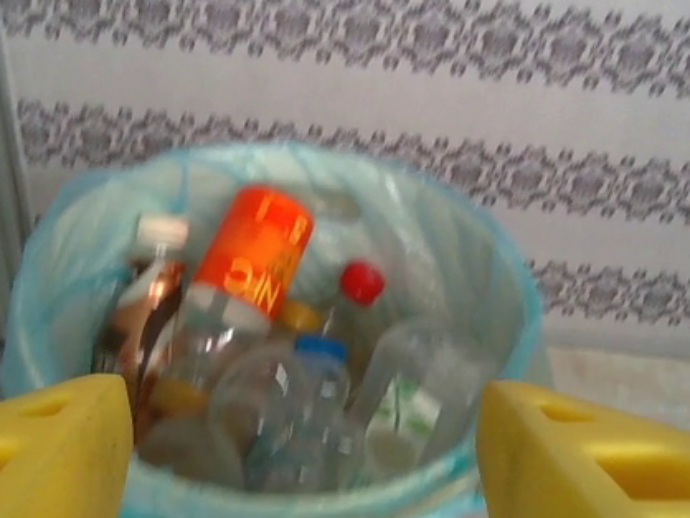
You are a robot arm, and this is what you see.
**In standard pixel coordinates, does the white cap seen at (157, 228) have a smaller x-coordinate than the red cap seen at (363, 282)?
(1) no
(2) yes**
(2)

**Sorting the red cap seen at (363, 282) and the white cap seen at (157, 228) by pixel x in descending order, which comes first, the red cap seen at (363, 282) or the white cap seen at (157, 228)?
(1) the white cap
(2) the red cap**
(2)

